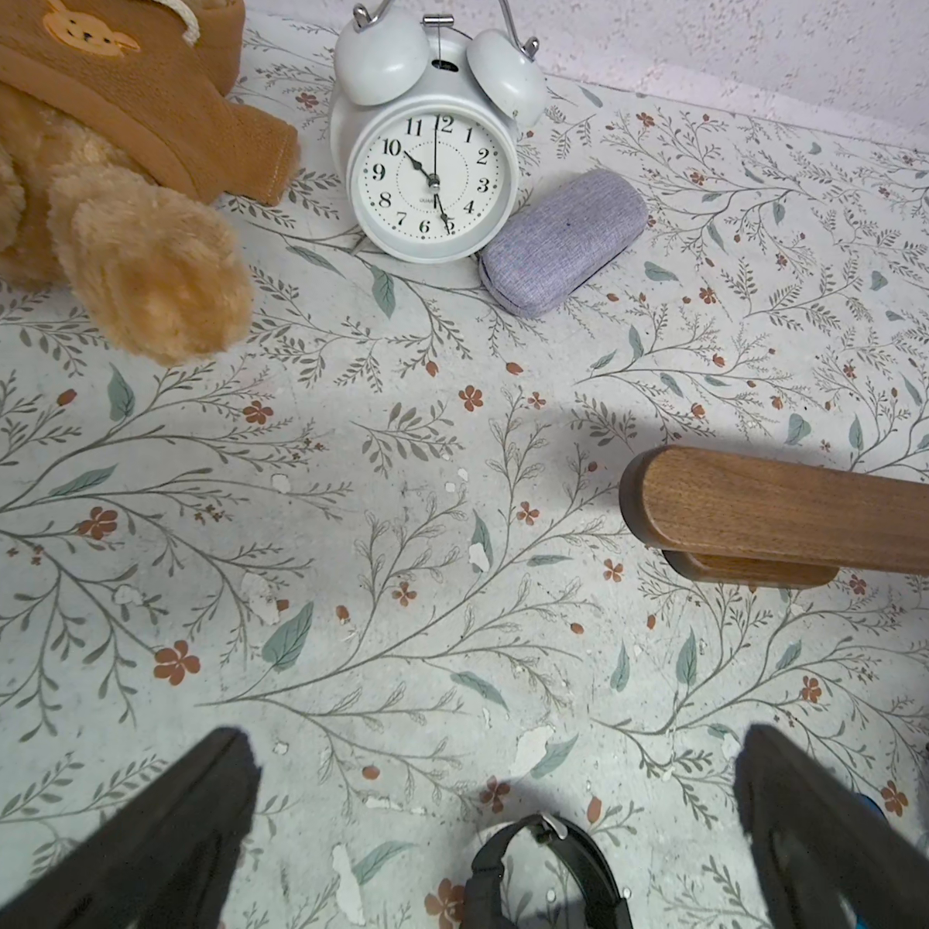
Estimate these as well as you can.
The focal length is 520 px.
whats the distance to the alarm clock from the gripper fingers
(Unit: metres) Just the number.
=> 0.272
